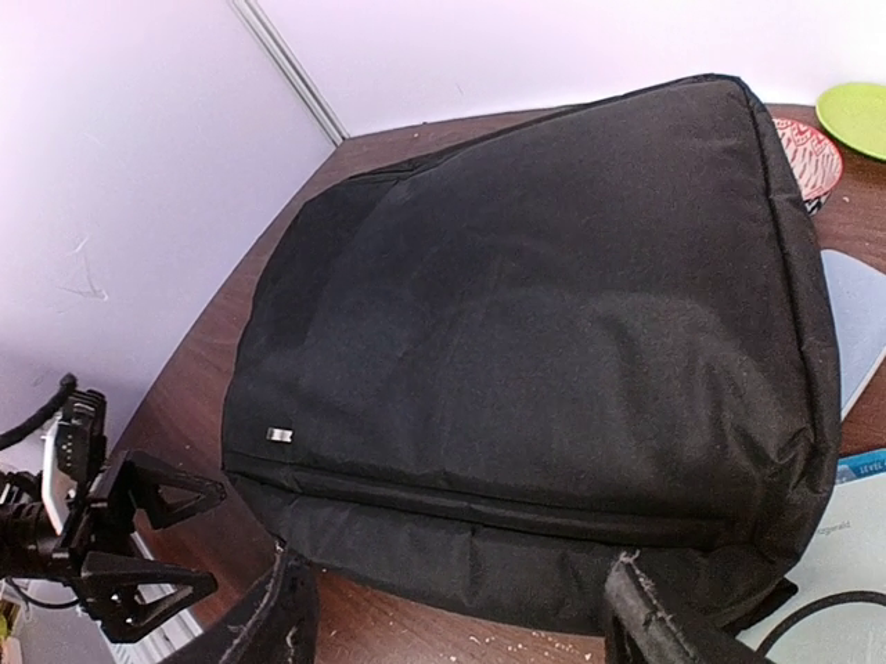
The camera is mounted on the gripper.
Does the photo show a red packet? no
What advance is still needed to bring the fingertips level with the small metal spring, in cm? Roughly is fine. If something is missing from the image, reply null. null
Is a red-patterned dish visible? yes
